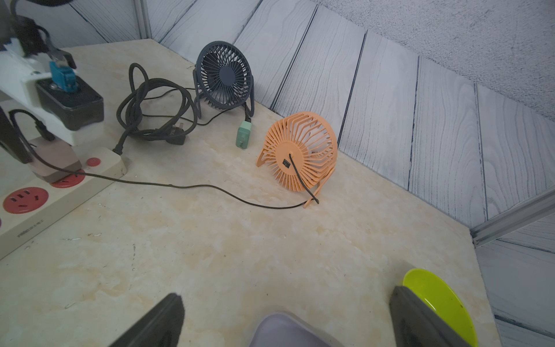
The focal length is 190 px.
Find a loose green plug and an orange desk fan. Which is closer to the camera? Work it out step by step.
Loose green plug: at (244, 135), depth ≈ 41.4 cm
Orange desk fan: at (300, 150), depth ≈ 33.2 cm
Compare the depths: 33.2 < 41.4
Closer to the camera: orange desk fan
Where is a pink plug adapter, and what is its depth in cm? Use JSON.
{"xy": [54, 160], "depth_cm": 23.6}
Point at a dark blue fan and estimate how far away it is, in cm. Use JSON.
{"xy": [224, 73], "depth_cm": 43.5}
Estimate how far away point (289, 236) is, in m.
0.34
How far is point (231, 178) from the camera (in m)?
0.38
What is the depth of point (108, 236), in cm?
26.0
